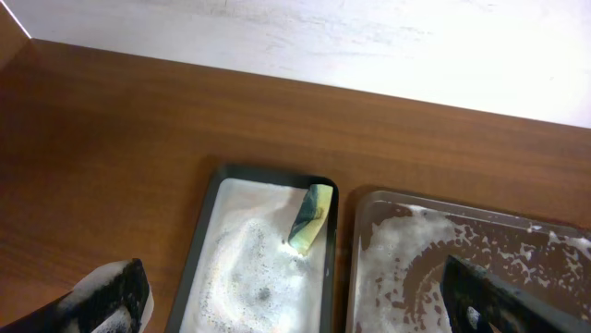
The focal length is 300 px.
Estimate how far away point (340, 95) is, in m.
0.581
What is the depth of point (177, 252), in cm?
41.2
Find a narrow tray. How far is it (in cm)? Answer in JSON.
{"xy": [198, 250], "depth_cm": 40.6}
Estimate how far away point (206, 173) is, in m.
0.475
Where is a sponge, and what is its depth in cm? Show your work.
Pixel: (309, 217)
Edge pixels: (297, 251), (324, 185)
Size in the image = sqrt((324 - 297)^2 + (251 - 185)^2) = 71 px
Real size ≈ 9.7 cm
Distance = focal length * real size / size in the image = 300 * 9.7 / 71 = 41.0 cm
